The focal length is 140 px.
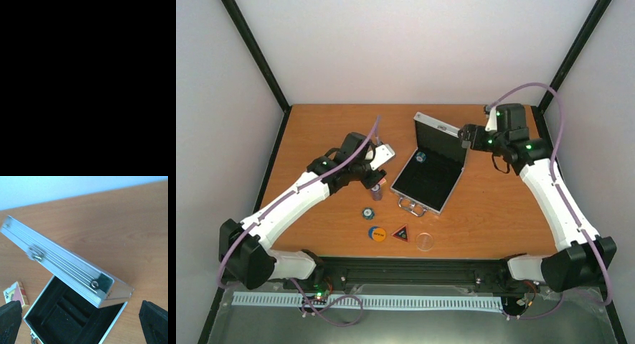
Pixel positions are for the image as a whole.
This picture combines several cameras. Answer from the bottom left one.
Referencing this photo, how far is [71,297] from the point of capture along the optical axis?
0.378 meters

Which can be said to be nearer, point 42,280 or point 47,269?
point 47,269

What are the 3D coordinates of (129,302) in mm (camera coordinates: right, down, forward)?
(112, 102, 336)

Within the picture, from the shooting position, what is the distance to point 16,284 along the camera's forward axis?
1.462ft

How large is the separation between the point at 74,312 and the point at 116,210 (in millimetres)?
334

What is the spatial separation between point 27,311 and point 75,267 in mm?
356

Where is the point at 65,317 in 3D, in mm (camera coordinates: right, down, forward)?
(-50, 155, 365)

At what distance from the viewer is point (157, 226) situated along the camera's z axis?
380 mm

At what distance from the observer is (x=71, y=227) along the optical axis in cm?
48.3

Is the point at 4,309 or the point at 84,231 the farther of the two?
the point at 84,231

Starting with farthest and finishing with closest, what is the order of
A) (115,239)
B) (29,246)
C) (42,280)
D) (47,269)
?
(42,280)
(115,239)
(29,246)
(47,269)

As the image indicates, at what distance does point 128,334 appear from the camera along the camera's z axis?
31.3cm

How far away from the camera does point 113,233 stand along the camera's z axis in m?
0.418

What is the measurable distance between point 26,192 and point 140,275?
537 mm

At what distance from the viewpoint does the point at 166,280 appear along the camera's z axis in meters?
0.328

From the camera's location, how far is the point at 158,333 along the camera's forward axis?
0.263 ft

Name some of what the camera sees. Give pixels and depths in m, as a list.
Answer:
- open case [68, 267]: 0.148 m

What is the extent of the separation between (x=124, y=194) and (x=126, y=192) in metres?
0.013
